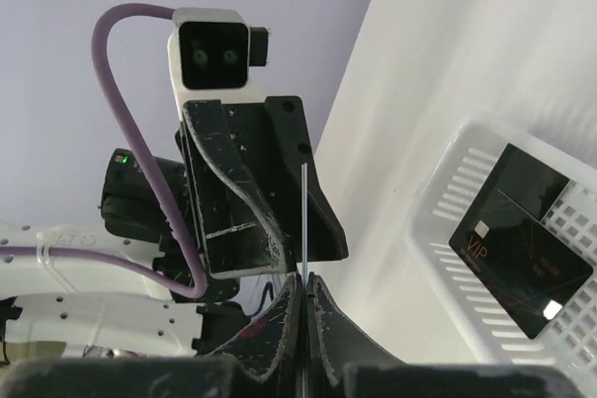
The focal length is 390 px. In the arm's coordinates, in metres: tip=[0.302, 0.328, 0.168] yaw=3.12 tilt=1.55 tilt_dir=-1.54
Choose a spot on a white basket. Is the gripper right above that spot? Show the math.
White basket: at (587, 341)
Spot straight below the gripper: (569, 340)
Offset right in the image ~ 0.009 m
Offset up in the image ~ -0.004 m
Image right, in the arm's axes = (cos(yaw), sin(yaw)) = (cos(3.12), sin(3.12)) = (-1.000, 0.022)
Image up, in the arm's axes = (-sin(yaw), cos(yaw)) = (-0.022, -1.000)
Move = offset right * image right + offset up * image up = 0.009 * (-1.000, 0.022) + (-0.004) * (-0.022, -1.000) = (-0.009, 0.004) m
Target = tip + move = (0.302, 0.328) + (-0.009, 0.004) = (0.293, 0.332) m
Length of the move = sqrt((-0.009)**2 + 0.004**2) = 0.010 m
Lined up (within 0.02 m)? 0.010 < 0.02, so yes
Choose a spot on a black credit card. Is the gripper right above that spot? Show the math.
Black credit card: at (532, 274)
Spot straight below the gripper: (569, 340)
Offset right in the image ~ -0.003 m
Offset up in the image ~ 0.040 m
Image right, in the arm's axes = (cos(yaw), sin(yaw)) = (cos(3.12), sin(3.12)) = (-1.000, 0.022)
Image up, in the arm's axes = (-sin(yaw), cos(yaw)) = (-0.022, -1.000)
Move = offset right * image right + offset up * image up = -0.003 * (-1.000, 0.022) + 0.040 * (-0.022, -1.000) = (0.002, -0.040) m
Target = tip + move = (0.302, 0.328) + (0.002, -0.040) = (0.304, 0.288) m
Length of the move = sqrt(0.002**2 + (-0.040)**2) = 0.040 m
Lined up (within 0.02 m)? 0.040 >= 0.02, so no
